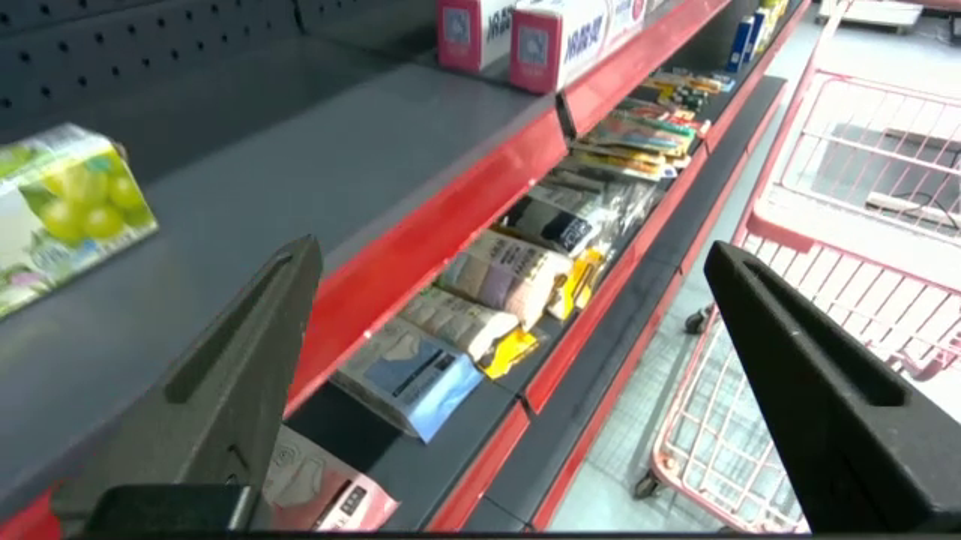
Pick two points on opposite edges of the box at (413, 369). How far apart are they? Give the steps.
Real span ~ 11.7 cm
Opposite edges: (379, 414), (436, 339)
Span in pixels = sqrt((436 - 379)**2 + (414 - 339)**2) = 94 px
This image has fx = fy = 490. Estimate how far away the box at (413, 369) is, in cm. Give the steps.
Depth = focal length * real span / span in pixels = 490 * 11.7 / 94 = 61.0 cm
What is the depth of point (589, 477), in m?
1.064
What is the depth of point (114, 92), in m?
0.376
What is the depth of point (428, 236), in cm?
26.1
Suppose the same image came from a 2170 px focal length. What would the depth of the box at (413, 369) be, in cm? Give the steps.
Depth = focal length * real span / span in pixels = 2170 * 11.7 / 94 = 270.1 cm
